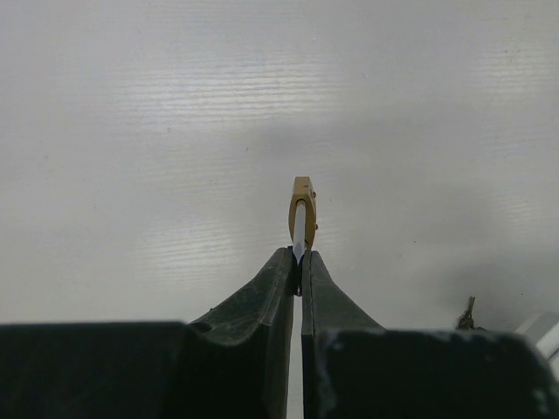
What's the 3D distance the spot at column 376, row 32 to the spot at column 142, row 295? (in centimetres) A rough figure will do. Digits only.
28

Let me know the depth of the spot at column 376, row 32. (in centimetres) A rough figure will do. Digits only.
28

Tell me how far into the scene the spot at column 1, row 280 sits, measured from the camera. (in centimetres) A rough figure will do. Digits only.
33

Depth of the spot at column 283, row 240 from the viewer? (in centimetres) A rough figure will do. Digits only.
32

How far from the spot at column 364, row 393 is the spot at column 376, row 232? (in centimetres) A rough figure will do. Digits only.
30

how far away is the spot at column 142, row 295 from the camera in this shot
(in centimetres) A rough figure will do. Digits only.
33

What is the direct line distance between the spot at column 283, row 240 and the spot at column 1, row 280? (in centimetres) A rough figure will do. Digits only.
23

